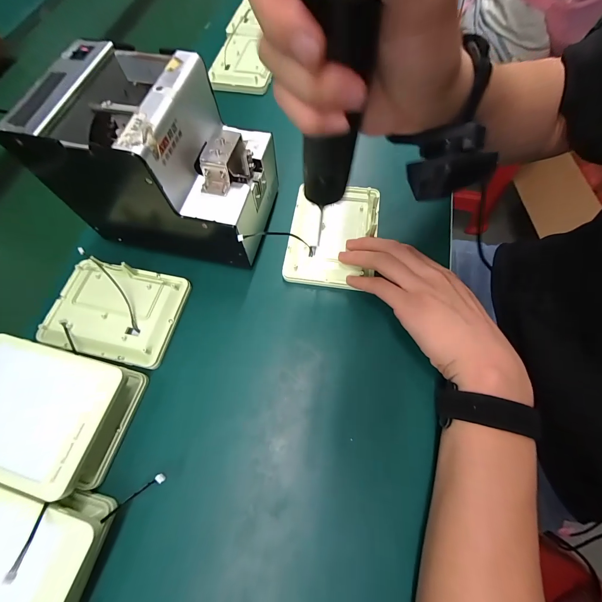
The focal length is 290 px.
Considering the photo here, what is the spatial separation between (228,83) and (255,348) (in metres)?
0.42

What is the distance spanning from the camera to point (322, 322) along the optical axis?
0.31 m

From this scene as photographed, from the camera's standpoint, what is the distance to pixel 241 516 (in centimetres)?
23.3

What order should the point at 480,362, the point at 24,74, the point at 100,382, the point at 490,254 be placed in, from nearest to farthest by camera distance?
the point at 480,362 → the point at 100,382 → the point at 490,254 → the point at 24,74

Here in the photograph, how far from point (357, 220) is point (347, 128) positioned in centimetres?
18.7

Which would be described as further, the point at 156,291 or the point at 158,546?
the point at 156,291

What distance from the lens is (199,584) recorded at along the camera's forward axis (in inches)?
8.66

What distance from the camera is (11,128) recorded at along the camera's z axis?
21.4 cm

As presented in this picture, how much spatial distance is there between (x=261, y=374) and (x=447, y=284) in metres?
0.20

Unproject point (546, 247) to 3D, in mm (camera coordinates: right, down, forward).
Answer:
(364, -79, 426)

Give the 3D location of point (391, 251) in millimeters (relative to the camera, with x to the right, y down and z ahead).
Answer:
(87, -47, 278)

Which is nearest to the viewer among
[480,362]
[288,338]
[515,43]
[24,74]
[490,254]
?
[480,362]

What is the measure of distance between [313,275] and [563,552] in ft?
2.00

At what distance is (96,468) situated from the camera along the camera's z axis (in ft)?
0.81

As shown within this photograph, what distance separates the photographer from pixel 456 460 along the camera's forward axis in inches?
8.13

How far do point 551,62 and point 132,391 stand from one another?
50.6 cm

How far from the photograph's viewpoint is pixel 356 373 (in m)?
0.28

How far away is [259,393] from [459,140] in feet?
0.85

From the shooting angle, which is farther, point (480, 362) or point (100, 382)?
point (100, 382)

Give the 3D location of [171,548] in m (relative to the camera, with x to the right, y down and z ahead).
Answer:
(-0.102, 0.195, 0.228)

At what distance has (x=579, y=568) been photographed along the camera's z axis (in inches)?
17.16

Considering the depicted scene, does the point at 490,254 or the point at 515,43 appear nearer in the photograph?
the point at 490,254

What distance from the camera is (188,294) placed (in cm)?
31.5
